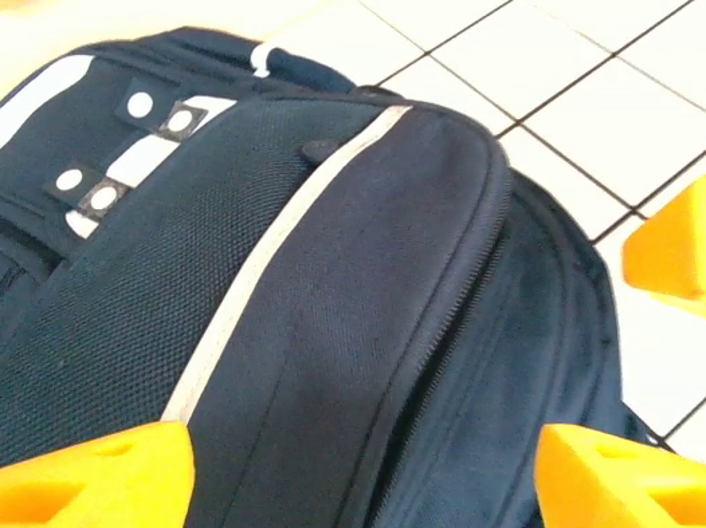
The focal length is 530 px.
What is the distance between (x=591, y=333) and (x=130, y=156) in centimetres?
24.9

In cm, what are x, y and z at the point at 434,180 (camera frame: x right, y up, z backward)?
(2.9, 3.0, -19.0)

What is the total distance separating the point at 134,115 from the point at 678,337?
0.337 m

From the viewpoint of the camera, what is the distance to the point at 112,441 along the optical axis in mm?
83

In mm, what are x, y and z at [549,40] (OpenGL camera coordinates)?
(155, 176, -410)

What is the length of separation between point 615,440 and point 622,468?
0.033 feet

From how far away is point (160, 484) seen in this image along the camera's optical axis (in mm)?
83

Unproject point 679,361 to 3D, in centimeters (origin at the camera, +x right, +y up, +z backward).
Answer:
(17.8, -5.3, -28.7)

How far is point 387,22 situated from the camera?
1.466 ft

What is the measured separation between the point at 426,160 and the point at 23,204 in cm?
22.9

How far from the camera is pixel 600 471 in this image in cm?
7.3

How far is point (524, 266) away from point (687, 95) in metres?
0.260

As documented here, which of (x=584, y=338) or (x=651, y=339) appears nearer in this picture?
(x=584, y=338)

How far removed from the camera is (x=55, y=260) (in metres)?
0.263

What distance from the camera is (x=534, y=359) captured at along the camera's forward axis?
191 mm

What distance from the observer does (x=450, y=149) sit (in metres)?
0.194

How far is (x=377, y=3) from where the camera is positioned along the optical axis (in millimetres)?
457

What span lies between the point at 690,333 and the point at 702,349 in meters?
0.010

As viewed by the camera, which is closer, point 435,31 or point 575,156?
point 575,156

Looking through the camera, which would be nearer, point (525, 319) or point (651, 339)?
point (525, 319)

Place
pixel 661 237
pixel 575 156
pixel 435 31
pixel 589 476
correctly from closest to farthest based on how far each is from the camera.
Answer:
1. pixel 589 476
2. pixel 661 237
3. pixel 575 156
4. pixel 435 31

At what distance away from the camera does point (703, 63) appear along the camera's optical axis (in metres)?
0.381

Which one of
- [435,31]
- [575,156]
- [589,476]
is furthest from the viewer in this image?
[435,31]
